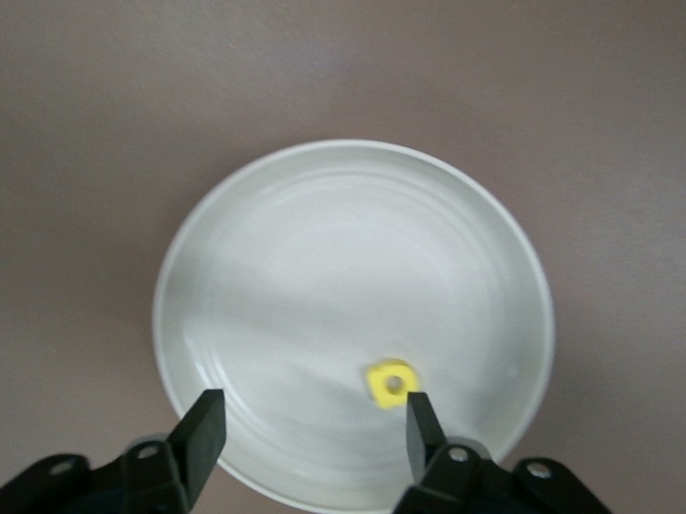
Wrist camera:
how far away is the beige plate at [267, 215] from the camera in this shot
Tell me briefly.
The distance from the camera to the beige plate at [267, 215] is 8.4 in.

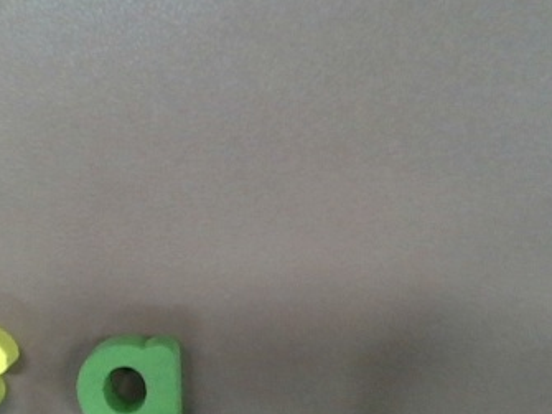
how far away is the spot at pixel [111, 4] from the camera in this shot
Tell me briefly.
The distance from the camera to the spot at pixel [111, 4] is 5.7 in.

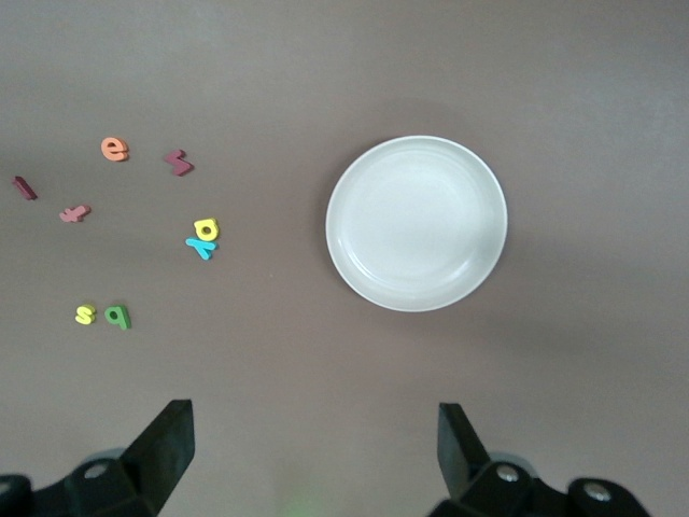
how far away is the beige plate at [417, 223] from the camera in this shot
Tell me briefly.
The distance from the camera to the beige plate at [417, 223] is 18.9 in.

